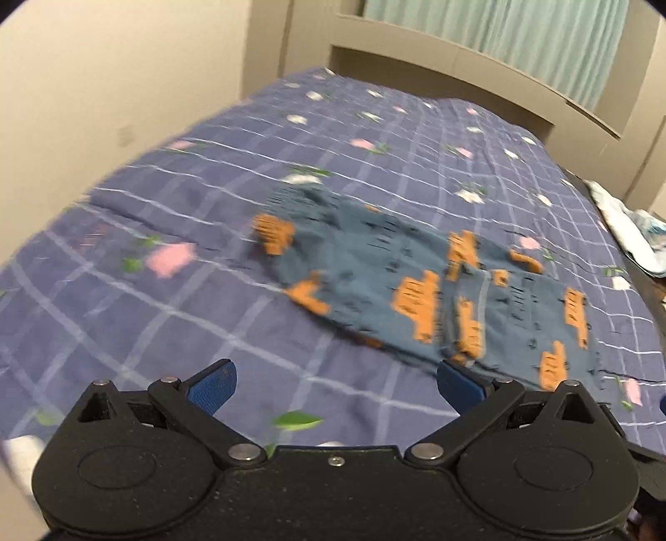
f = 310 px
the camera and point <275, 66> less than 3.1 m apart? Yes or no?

yes

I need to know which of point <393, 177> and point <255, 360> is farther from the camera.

point <393, 177>

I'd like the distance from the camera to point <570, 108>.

roughly 1.191 m

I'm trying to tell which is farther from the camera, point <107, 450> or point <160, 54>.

point <160, 54>

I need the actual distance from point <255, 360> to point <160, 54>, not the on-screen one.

roughly 1.497 m

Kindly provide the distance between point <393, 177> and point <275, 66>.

roughly 1.633 m

